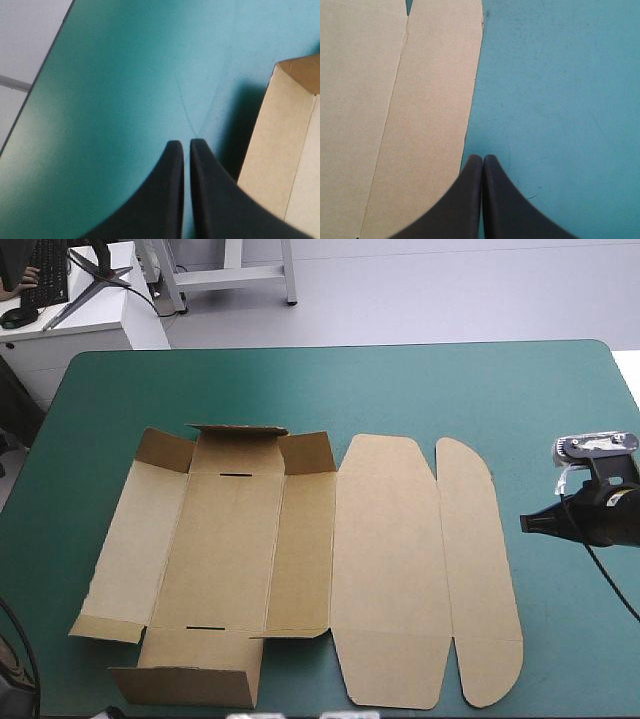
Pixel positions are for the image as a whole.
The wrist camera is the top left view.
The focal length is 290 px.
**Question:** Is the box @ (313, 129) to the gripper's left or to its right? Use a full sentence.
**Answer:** The box @ (313, 129) is positioned to the gripper's right.

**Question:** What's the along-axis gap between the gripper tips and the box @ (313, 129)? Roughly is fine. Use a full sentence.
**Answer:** The approach depth from the fingertips to the box @ (313, 129) is about 225 millimeters.

